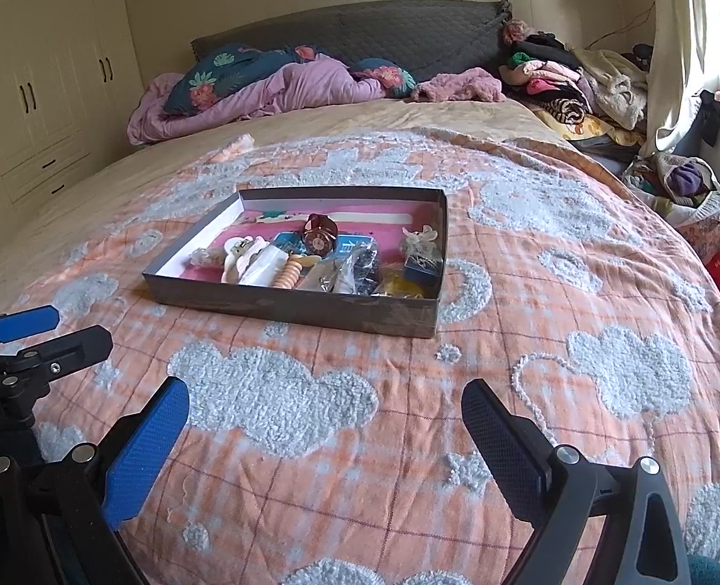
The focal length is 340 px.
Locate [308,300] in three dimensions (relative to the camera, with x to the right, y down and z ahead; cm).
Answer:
(-4.2, 0.7, 27.4)

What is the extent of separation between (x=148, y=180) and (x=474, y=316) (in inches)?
37.04

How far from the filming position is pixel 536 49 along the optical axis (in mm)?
1240

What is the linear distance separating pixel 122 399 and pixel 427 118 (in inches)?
42.83

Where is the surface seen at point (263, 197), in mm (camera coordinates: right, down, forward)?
(-143, -143, 481)

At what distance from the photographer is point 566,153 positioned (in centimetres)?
60.0

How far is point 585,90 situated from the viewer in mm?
1146

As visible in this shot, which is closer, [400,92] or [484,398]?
[484,398]

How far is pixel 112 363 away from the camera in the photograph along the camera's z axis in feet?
0.878

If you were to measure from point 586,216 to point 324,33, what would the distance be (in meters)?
2.012

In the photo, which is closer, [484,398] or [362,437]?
[484,398]

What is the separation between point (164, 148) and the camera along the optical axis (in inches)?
48.29

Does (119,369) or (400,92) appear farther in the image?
(400,92)

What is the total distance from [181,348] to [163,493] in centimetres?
14.0

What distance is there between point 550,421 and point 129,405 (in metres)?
0.333

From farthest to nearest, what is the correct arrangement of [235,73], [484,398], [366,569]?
[235,73], [366,569], [484,398]

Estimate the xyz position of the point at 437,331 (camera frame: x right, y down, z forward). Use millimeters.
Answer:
(65, 32, 278)

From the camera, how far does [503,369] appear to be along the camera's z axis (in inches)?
9.31

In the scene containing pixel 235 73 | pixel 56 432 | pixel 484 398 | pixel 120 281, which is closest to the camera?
pixel 484 398

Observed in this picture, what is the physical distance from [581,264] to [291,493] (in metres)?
0.360

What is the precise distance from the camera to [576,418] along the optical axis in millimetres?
194

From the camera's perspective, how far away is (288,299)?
0.918ft

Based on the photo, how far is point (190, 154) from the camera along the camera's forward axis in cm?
99.5
